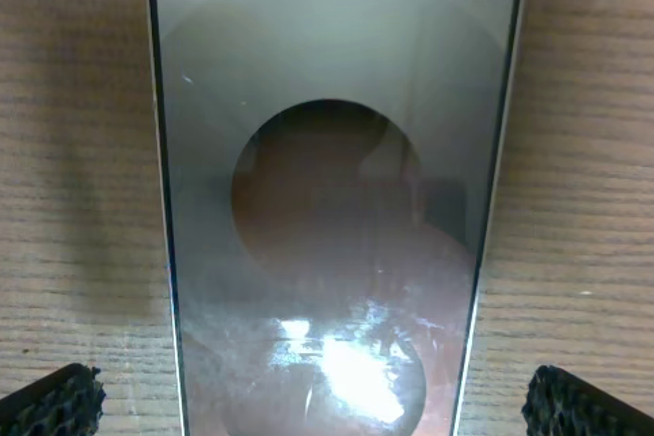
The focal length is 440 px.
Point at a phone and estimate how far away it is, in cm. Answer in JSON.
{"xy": [333, 91], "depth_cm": 9.7}
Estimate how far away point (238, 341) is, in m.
0.115
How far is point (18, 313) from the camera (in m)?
0.119
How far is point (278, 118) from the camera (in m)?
0.098
